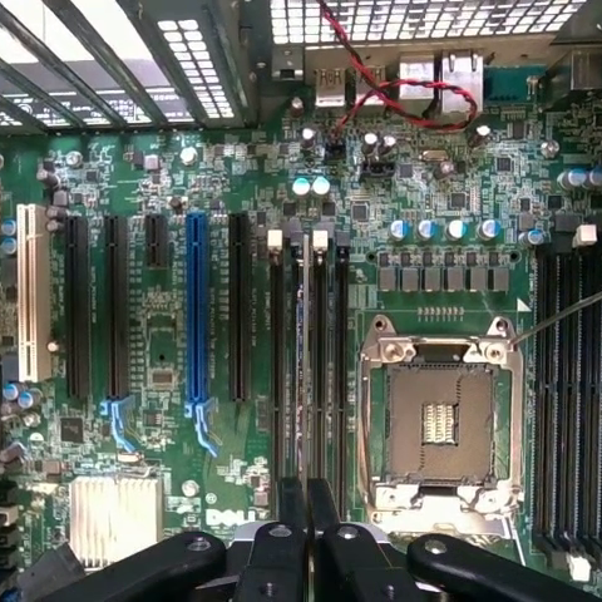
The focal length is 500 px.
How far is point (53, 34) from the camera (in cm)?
15.7
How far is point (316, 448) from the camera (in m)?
0.240
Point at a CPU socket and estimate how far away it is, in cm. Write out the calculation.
Pixel: (440, 420)
Edges: (358, 428), (522, 428)
Apparent span = 522 - 358 = 164 px
Real span ≈ 7.8 cm
Depth = focal length · real span / apparent span = 500 · 7.8 / 164 = 23.8 cm
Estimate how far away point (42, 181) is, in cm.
24.1
